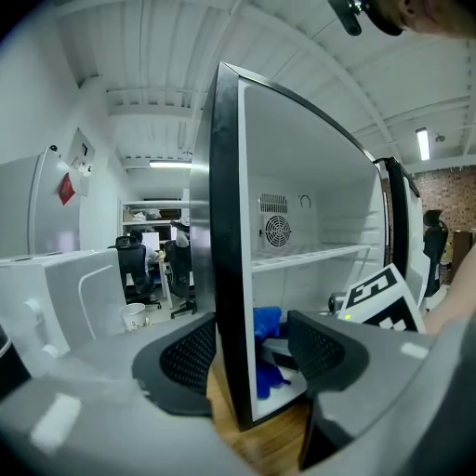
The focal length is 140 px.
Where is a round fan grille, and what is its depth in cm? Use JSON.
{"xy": [277, 227], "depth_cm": 35.5}
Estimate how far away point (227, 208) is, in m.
0.092
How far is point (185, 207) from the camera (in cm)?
309.7
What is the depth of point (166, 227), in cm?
299.0
